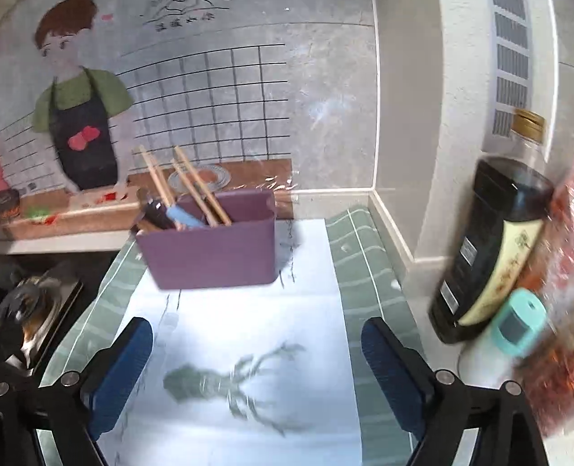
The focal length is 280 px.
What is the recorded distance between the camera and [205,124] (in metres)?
0.410

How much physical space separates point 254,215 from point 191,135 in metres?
0.180

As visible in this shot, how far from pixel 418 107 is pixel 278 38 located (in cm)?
22.3

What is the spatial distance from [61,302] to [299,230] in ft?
1.395

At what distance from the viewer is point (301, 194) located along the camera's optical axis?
47.8 cm

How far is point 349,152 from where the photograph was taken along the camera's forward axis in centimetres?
44.5

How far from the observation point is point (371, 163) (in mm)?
455

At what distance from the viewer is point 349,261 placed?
1.299ft

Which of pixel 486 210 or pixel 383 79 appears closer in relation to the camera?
pixel 486 210

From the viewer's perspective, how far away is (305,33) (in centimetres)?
33.3

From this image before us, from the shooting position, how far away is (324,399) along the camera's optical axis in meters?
0.239

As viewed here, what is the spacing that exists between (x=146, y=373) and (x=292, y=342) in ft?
0.569

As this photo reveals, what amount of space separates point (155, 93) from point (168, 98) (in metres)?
0.024

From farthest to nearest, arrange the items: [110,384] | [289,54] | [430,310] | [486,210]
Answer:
[289,54]
[430,310]
[486,210]
[110,384]

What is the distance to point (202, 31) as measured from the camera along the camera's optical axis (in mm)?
321

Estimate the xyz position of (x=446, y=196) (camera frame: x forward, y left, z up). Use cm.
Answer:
(27.2, -17.9, 4.1)

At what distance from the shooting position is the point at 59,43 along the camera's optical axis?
0.282m

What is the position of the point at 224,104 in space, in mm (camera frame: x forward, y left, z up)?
(395, 94, 203)

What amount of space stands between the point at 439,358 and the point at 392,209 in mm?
222

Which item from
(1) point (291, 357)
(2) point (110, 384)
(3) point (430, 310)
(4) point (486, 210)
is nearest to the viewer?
(2) point (110, 384)

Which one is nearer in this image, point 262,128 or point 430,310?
point 430,310

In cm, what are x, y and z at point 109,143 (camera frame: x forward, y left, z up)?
(41.3, 31.9, 16.9)

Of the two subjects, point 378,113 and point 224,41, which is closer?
point 224,41
